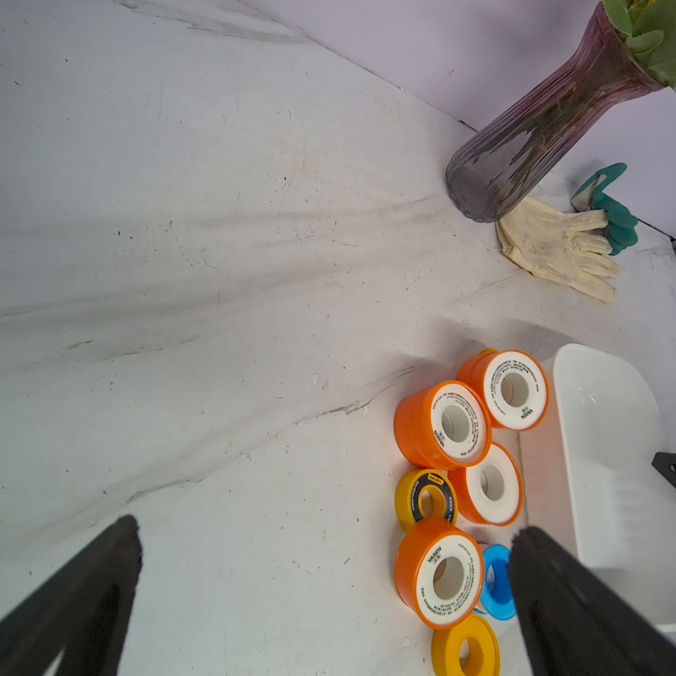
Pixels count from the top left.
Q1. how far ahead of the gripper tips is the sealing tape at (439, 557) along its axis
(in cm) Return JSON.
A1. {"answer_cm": 13}

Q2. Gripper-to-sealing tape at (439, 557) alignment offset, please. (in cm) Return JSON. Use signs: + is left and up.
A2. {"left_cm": -8, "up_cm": -19}

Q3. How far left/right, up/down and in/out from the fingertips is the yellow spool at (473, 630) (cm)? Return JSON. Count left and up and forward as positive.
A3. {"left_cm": -11, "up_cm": -26, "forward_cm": 11}

